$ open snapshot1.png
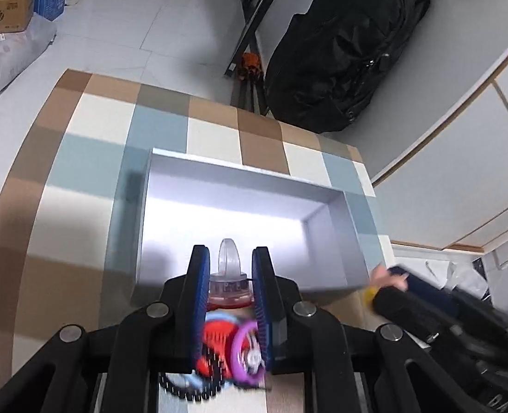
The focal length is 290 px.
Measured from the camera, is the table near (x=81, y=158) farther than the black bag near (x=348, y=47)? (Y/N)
N.
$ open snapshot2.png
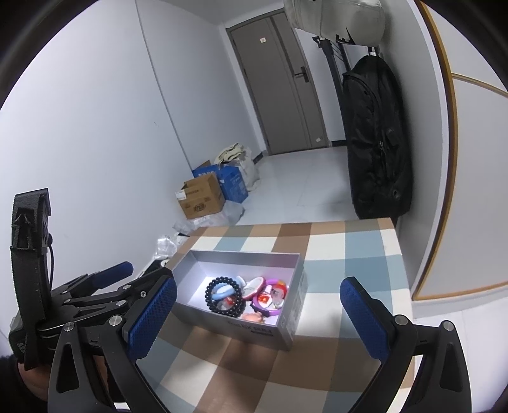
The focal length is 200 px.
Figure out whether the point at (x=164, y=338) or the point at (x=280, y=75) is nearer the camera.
The nearer one is the point at (x=164, y=338).
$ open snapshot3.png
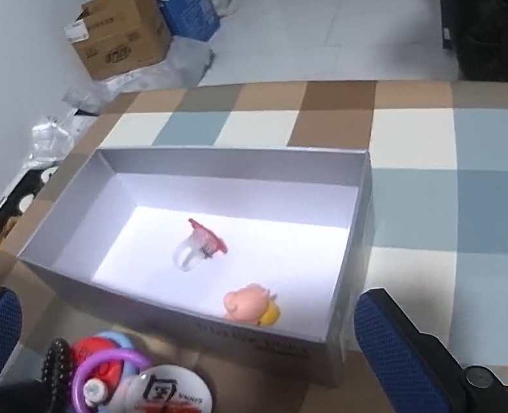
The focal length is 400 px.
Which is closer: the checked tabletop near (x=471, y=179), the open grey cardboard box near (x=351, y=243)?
Looks like the open grey cardboard box.
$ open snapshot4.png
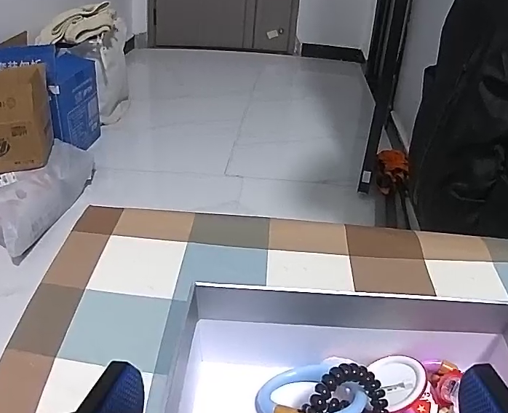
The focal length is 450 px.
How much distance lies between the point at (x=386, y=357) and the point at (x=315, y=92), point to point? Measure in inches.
I'd say 72 in.
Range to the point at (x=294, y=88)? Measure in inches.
Estimated at 77 in.
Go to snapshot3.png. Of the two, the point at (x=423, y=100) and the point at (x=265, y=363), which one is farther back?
The farther one is the point at (x=423, y=100).
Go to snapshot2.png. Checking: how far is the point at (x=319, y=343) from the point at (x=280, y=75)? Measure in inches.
Close to 102 in.
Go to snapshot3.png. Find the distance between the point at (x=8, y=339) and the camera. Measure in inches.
3 in or so.
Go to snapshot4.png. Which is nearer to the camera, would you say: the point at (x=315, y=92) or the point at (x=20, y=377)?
Looks like the point at (x=20, y=377).
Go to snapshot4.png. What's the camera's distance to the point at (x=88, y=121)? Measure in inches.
It's 53 in away.
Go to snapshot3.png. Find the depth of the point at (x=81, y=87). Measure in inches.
Approximately 45 in.
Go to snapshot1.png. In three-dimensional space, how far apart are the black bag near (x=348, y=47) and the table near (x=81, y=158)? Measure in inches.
~18 in
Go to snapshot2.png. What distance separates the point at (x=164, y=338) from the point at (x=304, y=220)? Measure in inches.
About 40 in, straight-line.
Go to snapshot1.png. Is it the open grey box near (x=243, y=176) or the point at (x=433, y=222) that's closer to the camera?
The open grey box near (x=243, y=176), it seems.
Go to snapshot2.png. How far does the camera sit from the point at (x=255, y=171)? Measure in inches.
Its depth is about 70 in.
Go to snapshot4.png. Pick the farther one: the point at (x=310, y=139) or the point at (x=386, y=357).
Probably the point at (x=310, y=139).
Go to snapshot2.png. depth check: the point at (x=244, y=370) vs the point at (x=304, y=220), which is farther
The point at (x=304, y=220), by depth.
